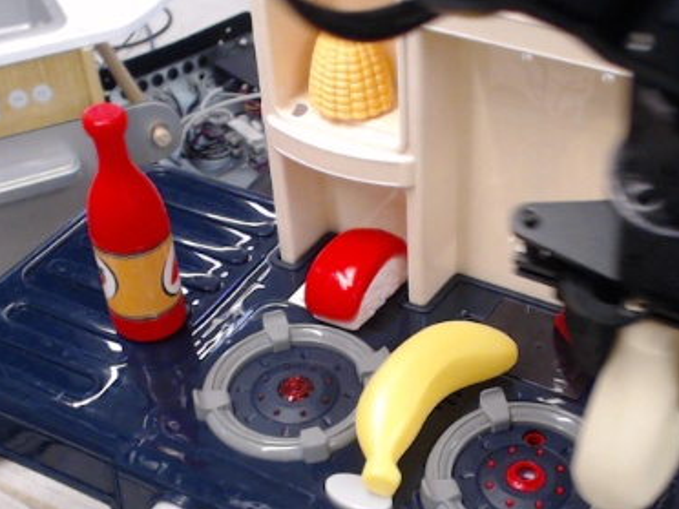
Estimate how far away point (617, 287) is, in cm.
35.4
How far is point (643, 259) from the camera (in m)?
0.32
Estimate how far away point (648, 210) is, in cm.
29.0
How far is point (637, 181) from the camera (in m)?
0.29
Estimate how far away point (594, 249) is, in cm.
34.0
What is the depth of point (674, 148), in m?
0.27
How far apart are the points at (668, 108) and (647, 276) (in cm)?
7.2
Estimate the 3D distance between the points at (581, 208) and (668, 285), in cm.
4.1
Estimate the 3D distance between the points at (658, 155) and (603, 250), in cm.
6.3
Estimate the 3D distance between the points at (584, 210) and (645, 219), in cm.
6.0
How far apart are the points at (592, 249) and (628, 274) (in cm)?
1.7
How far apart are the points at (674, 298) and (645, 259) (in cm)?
1.8
